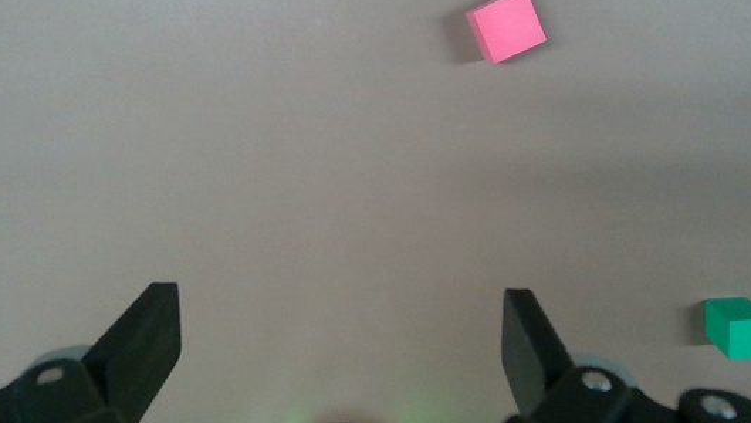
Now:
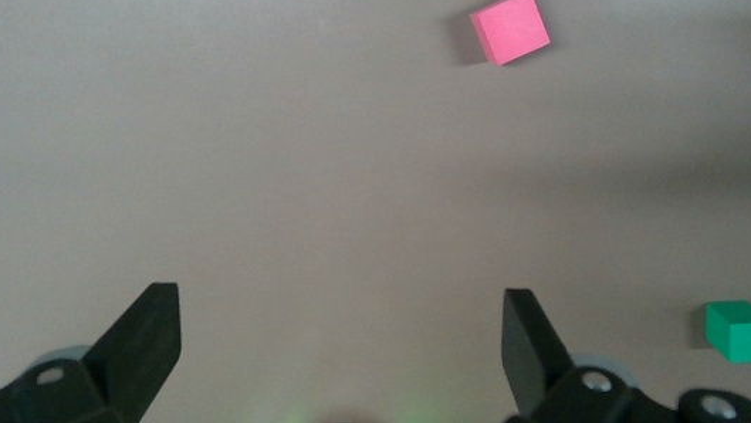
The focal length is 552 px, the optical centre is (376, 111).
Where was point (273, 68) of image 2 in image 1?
[269, 68]
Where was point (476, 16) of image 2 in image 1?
[472, 14]
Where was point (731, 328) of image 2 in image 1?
[730, 325]
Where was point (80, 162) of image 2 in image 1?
[78, 163]
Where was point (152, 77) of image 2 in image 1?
[149, 78]
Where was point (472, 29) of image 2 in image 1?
[467, 27]
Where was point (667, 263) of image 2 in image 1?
[666, 260]
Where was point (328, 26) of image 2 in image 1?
[324, 25]
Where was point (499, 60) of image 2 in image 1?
[495, 58]
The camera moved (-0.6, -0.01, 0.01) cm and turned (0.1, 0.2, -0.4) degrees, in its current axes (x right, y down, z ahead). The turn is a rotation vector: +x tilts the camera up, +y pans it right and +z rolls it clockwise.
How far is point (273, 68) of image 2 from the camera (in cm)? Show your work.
Match in image 1: (269, 68)
Lens distortion: small
With the camera's turn undone = (269, 68) rotated by (-0.1, -0.2, 0.4) degrees = (267, 68)
Disparity in x = 267 − 273 = -6 px, too small to triangulate
Estimated depth ≈ 65.3 cm
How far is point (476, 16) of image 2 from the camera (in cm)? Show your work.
Match in image 1: (472, 14)
Lens distortion: small
With the camera's turn undone = (472, 14) rotated by (-0.1, -0.2, 0.4) degrees = (471, 16)
Disparity in x = 471 − 476 = -5 px, too small to triangulate
Estimated depth ≈ 59.3 cm
